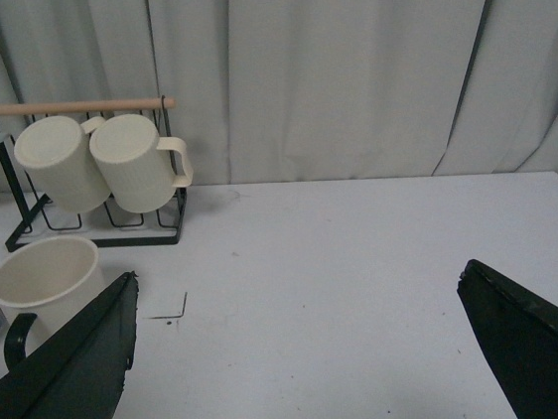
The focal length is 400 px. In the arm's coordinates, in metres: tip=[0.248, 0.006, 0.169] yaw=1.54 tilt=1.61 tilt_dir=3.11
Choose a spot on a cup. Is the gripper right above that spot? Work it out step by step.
Cup: pixel (45, 281)
Where the gripper would land: below the image
Offset right in the image ≈ -0.228 m
Offset up in the image ≈ 0.238 m
Image right, in the arm's axes = (cos(yaw), sin(yaw)) = (cos(1.54), sin(1.54)) = (0.031, 1.000)
Image up, in the arm's axes = (-sin(yaw), cos(yaw)) = (-1.000, 0.031)
Move = offset right · image right + offset up · image up = -0.228 · (0.031, 1.000) + 0.238 · (-1.000, 0.031) = (-0.245, -0.221) m
Target = tip + move = (0.248, 0.006) + (-0.245, -0.221) = (0.003, -0.215) m
Distance to move = √((-0.245)² + (-0.221)²) = 0.330 m
Lined up (within 0.02 m)? 0.330 ≥ 0.02, so no
